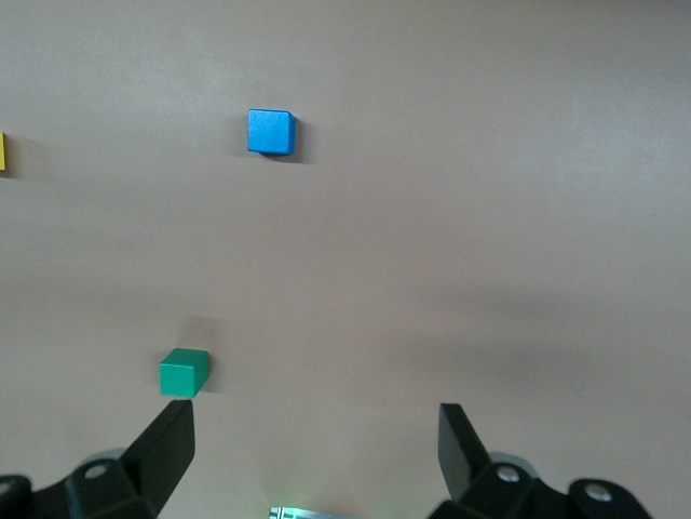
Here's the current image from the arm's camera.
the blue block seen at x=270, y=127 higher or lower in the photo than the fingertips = higher
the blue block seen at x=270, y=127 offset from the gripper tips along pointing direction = 35.6 centimetres
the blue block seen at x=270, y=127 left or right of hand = left
